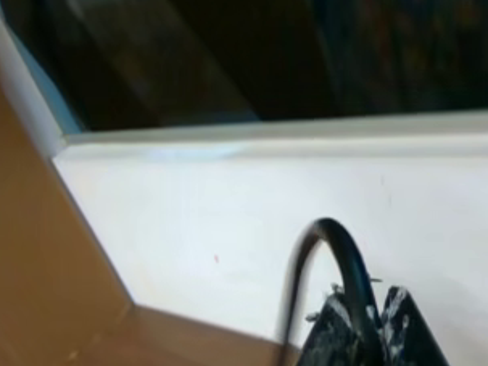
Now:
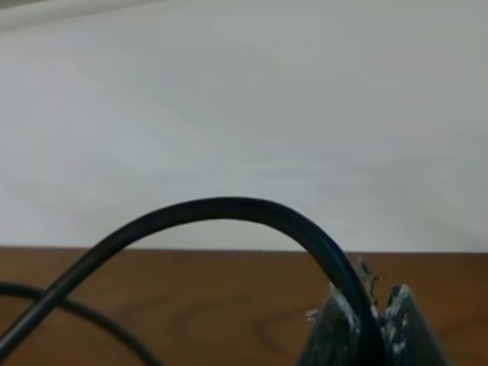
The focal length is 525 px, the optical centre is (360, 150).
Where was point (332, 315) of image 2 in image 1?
on the gripper
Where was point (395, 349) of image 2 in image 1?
on the gripper
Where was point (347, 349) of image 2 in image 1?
on the gripper
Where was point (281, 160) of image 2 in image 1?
[464, 297]
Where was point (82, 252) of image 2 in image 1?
[261, 340]
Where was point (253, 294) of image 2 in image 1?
out of view
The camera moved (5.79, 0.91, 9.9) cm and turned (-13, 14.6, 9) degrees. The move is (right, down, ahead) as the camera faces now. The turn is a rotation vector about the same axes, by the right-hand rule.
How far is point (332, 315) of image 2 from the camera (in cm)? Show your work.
Match in image 1: it moves with the camera, so can't triangulate
Depth ≈ 8.7 cm
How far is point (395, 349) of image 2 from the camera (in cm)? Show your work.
Match in image 1: it moves with the camera, so can't triangulate
Depth ≈ 7.4 cm
